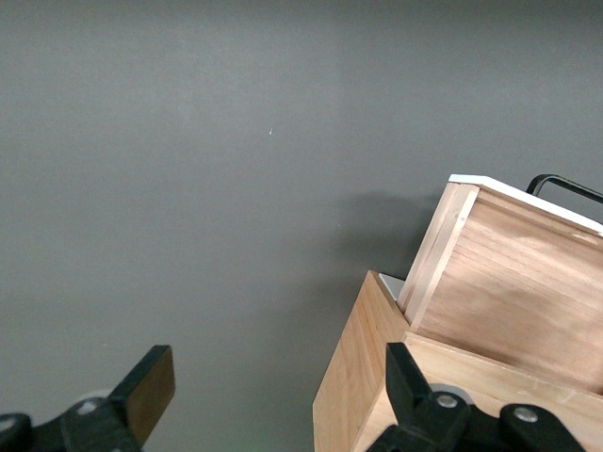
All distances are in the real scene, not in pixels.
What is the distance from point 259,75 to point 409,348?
0.39m

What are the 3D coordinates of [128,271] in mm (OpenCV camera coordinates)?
(-271, 64, 560)

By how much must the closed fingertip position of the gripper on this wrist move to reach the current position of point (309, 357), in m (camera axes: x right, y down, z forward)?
(0.019, 0.145, 0.430)

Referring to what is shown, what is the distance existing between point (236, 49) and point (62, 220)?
358 millimetres

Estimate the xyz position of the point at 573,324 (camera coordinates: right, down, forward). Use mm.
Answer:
(339, 119, 456)

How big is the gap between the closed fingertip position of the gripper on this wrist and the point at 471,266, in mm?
348

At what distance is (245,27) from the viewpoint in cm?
48.7

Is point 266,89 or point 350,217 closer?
point 266,89

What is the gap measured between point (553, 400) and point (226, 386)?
458 mm

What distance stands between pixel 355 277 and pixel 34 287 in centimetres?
50.1

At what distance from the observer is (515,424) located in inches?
3.70

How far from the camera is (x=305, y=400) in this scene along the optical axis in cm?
61.2

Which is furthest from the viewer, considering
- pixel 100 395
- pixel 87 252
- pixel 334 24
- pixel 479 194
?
pixel 100 395

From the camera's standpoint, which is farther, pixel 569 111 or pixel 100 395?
pixel 100 395

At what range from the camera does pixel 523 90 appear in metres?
0.51

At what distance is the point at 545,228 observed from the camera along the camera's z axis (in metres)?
0.42

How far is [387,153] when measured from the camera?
0.53 metres

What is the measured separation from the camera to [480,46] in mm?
494

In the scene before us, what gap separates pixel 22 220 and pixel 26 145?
11.3 centimetres

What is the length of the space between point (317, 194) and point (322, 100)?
132mm

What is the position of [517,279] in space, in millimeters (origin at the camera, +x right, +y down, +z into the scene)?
(260, 60, 443)

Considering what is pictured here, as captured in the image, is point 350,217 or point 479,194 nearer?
point 479,194

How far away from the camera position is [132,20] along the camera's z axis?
0.48m

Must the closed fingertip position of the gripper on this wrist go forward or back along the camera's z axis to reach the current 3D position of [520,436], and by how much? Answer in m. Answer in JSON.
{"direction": "back", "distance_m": 0.074}

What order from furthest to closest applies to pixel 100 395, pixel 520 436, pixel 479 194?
pixel 100 395 > pixel 479 194 > pixel 520 436

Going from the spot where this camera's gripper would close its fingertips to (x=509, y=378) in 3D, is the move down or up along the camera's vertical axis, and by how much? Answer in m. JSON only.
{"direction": "down", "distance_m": 0.086}

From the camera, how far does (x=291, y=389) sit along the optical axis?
607 millimetres
